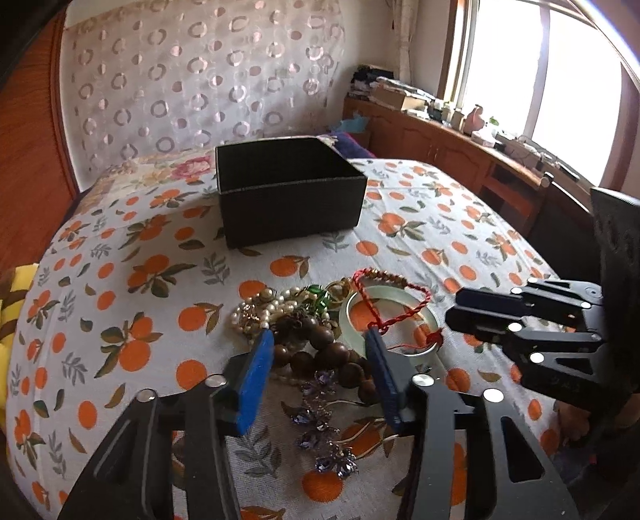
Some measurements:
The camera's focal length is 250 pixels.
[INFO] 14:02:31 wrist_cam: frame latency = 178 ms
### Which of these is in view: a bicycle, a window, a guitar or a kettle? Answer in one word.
Window

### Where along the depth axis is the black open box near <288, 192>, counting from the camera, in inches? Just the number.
7.3

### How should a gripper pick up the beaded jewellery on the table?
Gently, lifting slowly to avoid tangling.

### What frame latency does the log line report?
The log reports a frame latency of 178 ms.

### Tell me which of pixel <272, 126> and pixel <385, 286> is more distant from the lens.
pixel <272, 126>

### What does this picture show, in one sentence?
A robot gripper reaches toward a pile of beaded jewellery on a table with a fruit-patterned cloth, with an open box behind it.

